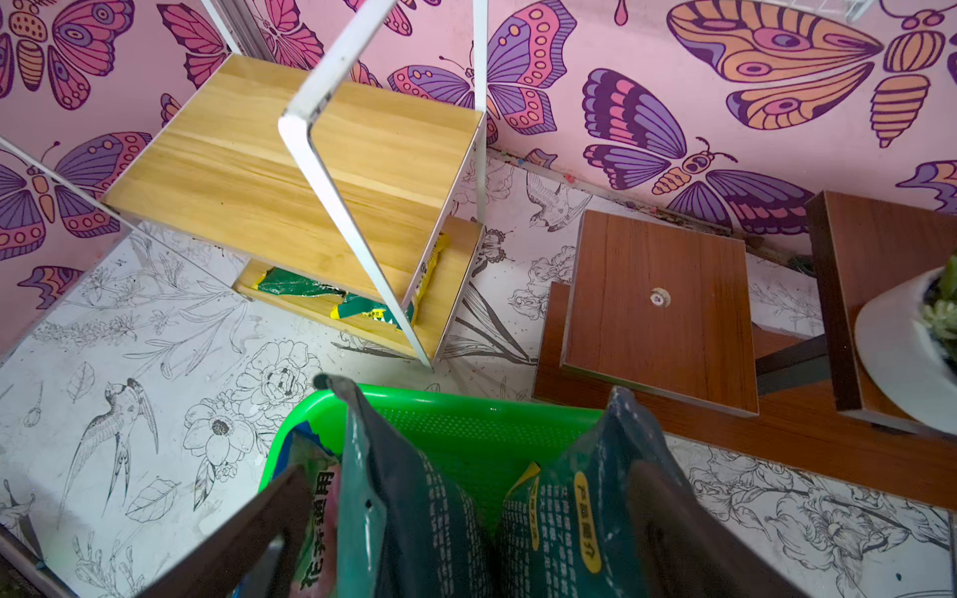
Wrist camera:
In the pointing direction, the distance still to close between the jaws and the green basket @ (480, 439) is 19.9 cm.
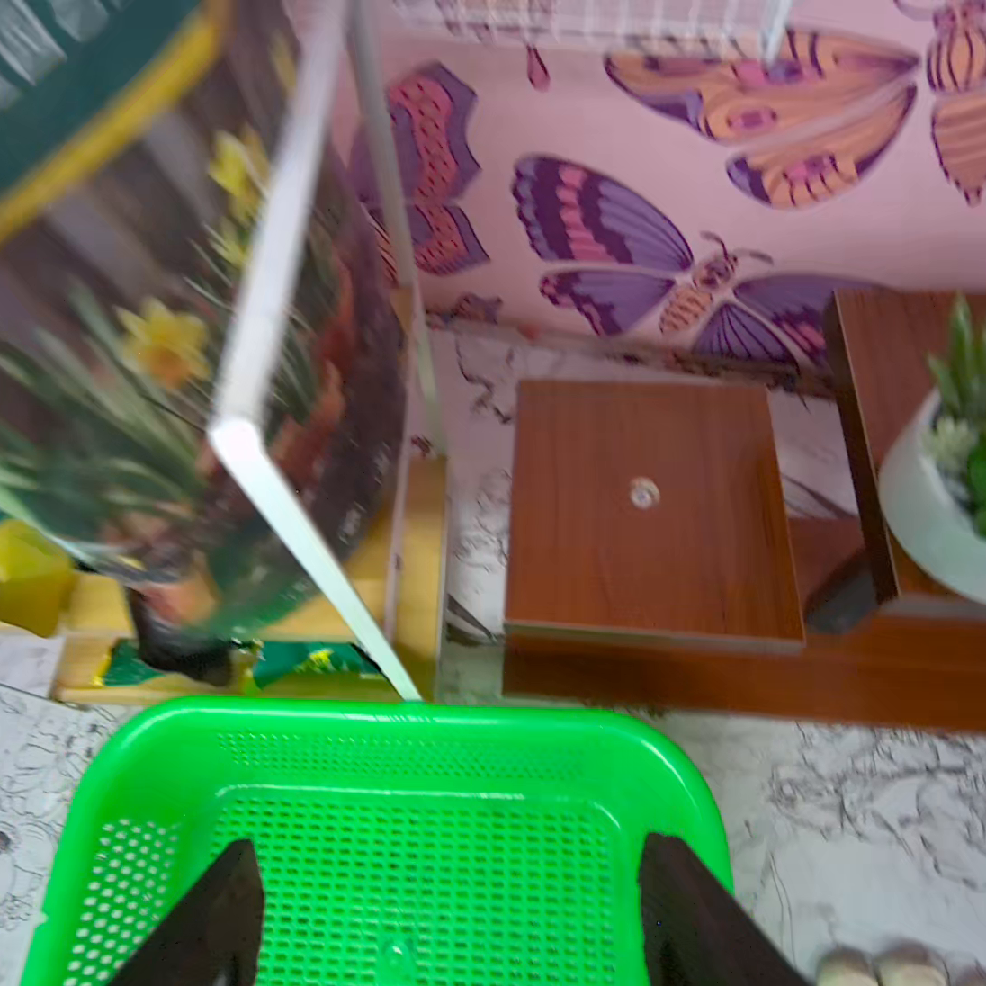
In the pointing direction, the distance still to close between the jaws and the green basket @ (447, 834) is 22.8 cm.
